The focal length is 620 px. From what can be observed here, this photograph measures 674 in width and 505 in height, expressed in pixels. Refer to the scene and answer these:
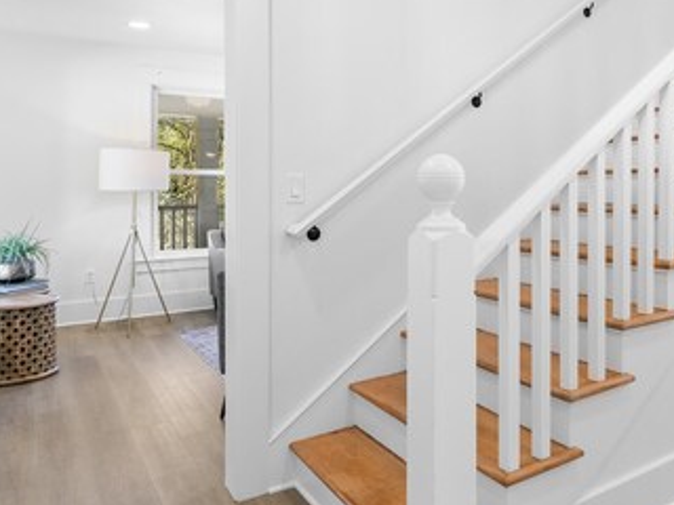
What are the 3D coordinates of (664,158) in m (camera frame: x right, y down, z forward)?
(1.13, -0.32, 1.96)

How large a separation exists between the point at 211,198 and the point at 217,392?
2.82 meters

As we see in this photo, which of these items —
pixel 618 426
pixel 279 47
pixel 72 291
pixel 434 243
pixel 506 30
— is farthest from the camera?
pixel 72 291

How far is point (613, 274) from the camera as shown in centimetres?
192

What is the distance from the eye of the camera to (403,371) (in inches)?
106

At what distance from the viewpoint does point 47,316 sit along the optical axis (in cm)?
422

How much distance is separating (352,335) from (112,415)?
4.86ft

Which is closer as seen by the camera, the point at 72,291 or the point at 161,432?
the point at 161,432

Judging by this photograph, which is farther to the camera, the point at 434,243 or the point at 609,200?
the point at 609,200

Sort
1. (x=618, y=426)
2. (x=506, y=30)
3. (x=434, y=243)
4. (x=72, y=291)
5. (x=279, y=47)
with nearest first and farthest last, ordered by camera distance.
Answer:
1. (x=434, y=243)
2. (x=618, y=426)
3. (x=279, y=47)
4. (x=506, y=30)
5. (x=72, y=291)

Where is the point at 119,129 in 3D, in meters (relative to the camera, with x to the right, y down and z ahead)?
(-1.79, -1.07, 5.70)

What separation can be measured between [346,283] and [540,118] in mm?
1324

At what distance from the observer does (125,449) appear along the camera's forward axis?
2.98 m

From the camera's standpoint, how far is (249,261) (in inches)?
92.8

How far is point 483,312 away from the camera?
252 centimetres

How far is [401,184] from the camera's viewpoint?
261 centimetres

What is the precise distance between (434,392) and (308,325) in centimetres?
104

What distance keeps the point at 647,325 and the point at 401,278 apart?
107 cm

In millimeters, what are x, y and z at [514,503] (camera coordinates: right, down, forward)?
(497, 693, 1715)

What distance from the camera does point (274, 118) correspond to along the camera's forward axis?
2.36m

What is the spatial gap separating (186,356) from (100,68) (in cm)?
268

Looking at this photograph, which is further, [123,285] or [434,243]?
[123,285]

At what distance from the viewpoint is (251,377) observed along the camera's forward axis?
94.5 inches
